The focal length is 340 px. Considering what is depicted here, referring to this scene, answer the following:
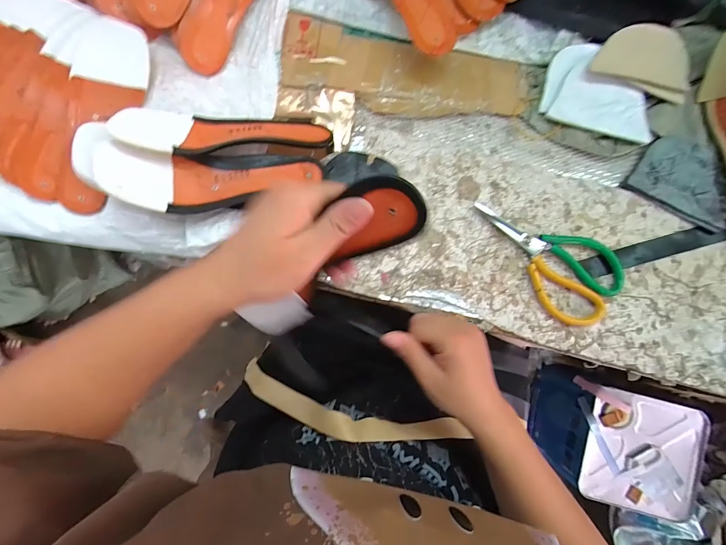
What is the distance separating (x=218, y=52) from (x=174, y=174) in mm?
184

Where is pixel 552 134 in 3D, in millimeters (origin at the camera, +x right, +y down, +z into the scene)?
(251, -182, 446)

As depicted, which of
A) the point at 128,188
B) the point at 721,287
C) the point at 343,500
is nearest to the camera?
the point at 343,500

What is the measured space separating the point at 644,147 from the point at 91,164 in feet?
2.166

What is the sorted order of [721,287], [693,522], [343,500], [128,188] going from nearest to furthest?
[343,500] < [128,188] < [721,287] < [693,522]

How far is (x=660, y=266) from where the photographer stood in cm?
42.1

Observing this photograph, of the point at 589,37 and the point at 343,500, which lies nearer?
the point at 343,500

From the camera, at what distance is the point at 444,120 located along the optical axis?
44.7 centimetres

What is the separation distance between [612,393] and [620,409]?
36 millimetres

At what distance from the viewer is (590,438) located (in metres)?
0.771

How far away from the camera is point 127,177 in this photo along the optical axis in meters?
0.368

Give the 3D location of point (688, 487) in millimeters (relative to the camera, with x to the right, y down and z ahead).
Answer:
(720, 475, 746)

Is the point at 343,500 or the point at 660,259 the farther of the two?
the point at 660,259

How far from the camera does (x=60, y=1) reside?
411 mm

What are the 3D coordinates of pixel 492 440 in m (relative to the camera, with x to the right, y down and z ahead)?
(0.119, 0.155, 0.311)

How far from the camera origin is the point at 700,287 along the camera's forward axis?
1.374 ft

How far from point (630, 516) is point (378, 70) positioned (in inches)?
45.74

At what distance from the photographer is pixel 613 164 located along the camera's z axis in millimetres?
440

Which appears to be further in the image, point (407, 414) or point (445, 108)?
point (445, 108)

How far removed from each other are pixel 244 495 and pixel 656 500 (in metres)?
0.970

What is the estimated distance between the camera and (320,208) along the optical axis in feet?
0.725

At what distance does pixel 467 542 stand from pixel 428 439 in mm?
155

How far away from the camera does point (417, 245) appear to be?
424mm
